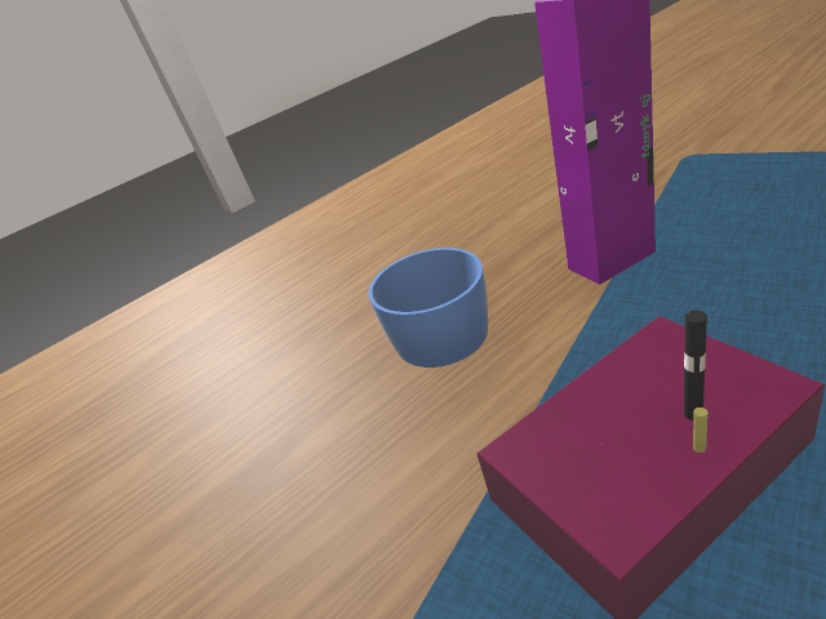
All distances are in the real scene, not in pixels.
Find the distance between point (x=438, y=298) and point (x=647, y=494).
201 mm.
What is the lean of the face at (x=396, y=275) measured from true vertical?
3 degrees.
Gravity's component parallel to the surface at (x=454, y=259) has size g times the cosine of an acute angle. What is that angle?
2 degrees.
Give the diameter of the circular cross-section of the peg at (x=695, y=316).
7 mm.
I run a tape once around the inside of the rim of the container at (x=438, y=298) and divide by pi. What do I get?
64 mm.
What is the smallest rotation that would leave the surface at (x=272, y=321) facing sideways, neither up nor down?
90 degrees.
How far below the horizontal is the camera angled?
33 degrees.
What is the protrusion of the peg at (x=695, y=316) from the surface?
47 mm.
